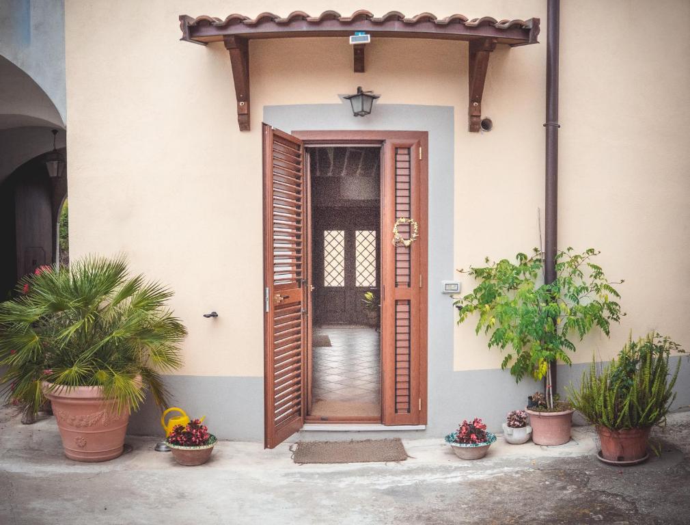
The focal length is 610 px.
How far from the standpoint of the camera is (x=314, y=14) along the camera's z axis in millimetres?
4898

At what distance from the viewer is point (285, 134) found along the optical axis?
4602mm

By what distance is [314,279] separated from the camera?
12578 mm

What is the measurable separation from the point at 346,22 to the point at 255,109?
1.05m

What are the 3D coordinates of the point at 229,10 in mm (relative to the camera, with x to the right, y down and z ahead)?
(-938, -2040, 4906)

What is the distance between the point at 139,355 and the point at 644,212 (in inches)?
171

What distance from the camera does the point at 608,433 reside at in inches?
164

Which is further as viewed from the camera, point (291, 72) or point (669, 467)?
point (291, 72)

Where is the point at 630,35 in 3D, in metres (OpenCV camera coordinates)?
(2.41, -1.92, 5.11)

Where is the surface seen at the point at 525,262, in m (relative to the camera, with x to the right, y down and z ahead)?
(1.47, 0.00, 4.92)

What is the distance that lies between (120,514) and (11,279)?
23.8 feet

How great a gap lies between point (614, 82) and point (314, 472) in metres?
3.98

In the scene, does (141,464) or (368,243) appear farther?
(368,243)

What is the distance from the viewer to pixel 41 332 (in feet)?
14.8

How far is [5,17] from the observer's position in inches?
215

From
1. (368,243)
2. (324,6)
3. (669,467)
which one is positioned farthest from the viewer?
(368,243)

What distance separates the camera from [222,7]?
16.1ft

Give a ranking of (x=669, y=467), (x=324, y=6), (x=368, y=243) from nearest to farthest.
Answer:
(x=669, y=467) < (x=324, y=6) < (x=368, y=243)

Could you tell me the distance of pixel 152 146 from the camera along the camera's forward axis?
16.4 ft

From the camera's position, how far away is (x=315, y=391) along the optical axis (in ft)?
20.1

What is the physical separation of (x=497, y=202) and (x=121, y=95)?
323 centimetres

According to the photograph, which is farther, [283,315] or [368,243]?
[368,243]

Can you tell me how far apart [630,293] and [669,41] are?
2.19 meters
